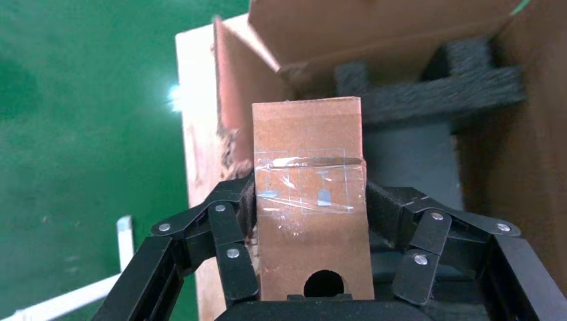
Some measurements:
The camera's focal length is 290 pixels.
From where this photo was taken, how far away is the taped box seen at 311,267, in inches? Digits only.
5.4
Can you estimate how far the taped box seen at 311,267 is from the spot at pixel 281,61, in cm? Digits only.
23.7
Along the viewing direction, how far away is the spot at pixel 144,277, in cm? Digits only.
8.5
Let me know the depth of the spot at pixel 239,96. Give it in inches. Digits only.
9.1
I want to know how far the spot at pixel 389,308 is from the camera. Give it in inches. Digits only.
2.8
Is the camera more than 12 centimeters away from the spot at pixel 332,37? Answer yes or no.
Yes.
